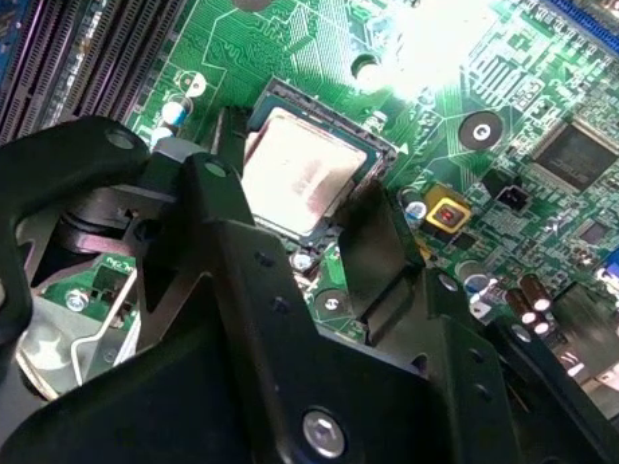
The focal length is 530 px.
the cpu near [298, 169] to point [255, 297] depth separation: 7 centimeters
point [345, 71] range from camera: 14 centimeters
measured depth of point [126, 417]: 6 centimeters
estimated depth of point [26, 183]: 8 centimeters
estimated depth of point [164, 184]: 10 centimeters
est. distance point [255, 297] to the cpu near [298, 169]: 8 centimeters
